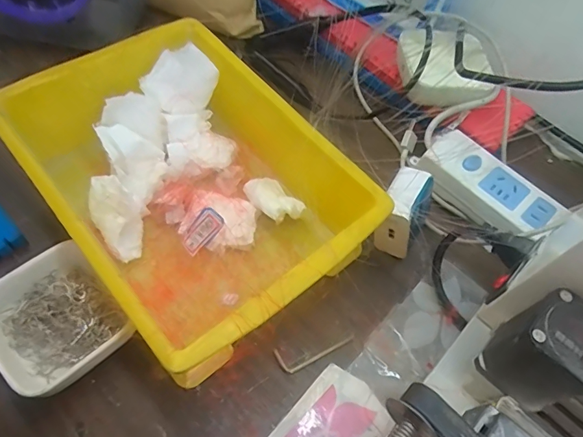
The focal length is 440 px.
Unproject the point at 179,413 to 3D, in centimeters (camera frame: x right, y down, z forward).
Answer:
(-7.3, 12.7, 28.2)

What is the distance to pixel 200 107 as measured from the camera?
361 millimetres

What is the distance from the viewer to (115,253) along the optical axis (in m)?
0.322

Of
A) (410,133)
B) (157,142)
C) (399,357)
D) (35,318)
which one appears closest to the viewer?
(35,318)

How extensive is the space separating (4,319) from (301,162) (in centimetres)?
23.8

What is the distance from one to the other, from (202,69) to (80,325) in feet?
0.677

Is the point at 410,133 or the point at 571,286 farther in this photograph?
the point at 410,133

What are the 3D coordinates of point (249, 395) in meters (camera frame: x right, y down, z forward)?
(-0.028, 0.120, 0.294)

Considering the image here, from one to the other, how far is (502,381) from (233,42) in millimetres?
390

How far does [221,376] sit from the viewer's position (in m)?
0.295

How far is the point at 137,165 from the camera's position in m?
0.340

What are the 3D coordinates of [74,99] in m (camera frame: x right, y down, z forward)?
(-0.180, -0.098, 0.364)

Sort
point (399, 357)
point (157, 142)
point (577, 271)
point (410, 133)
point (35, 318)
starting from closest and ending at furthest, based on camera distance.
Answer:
point (577, 271) → point (35, 318) → point (399, 357) → point (157, 142) → point (410, 133)

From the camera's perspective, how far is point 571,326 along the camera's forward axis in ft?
0.741

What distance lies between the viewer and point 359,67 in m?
0.458

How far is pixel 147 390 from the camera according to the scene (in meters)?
0.285

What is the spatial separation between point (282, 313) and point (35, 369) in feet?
0.546

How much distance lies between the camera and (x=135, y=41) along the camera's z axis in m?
0.354

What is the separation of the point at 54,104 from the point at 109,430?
0.816 ft

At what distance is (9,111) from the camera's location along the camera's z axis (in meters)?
0.324

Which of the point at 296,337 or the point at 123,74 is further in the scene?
the point at 123,74

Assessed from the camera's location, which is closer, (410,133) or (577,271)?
(577,271)
